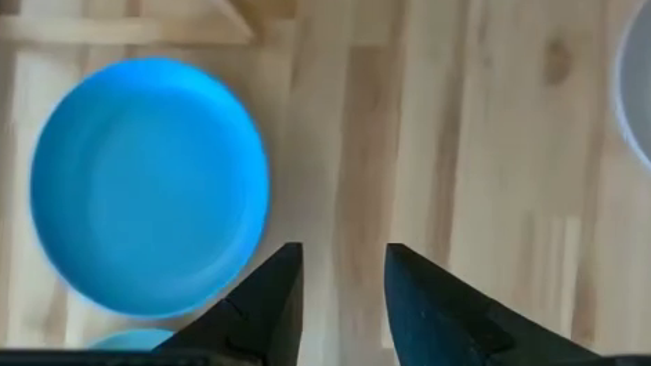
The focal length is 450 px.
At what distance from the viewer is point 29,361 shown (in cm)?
3.4

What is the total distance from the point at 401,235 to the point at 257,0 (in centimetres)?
21.9

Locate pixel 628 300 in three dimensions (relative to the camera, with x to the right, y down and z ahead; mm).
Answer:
(214, 83, 321)

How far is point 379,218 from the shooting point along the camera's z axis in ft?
1.128

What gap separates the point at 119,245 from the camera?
0.363 metres

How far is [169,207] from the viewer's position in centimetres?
36.1

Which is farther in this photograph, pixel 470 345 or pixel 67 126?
pixel 67 126

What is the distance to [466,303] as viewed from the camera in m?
0.075

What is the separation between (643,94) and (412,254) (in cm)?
31.0

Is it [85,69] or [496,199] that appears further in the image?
[85,69]

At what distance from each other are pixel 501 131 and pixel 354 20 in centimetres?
14.0

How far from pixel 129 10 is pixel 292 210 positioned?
220 millimetres

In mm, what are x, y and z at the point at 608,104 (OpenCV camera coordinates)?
(202, -56, 326)

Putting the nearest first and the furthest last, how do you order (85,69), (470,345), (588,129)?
(470,345) → (588,129) → (85,69)

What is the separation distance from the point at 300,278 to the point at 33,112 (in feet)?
1.286

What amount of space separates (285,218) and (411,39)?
16.9 cm

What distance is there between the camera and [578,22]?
1.079 ft

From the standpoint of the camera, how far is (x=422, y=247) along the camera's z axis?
34.0cm

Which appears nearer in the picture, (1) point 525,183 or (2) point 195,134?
(1) point 525,183

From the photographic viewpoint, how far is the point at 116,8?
1.226 ft

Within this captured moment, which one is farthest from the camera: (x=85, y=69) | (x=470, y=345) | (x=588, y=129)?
(x=85, y=69)

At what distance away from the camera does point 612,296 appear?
1.059 feet

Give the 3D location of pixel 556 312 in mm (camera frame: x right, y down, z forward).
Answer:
(166, 94, 327)
